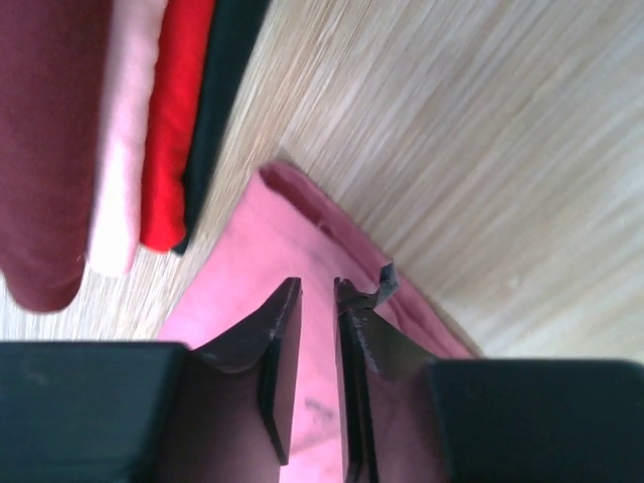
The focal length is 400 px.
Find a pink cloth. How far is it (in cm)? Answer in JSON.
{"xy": [133, 50], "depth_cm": 11.2}
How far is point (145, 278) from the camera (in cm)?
24.5
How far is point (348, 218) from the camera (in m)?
0.153
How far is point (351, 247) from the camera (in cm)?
15.5
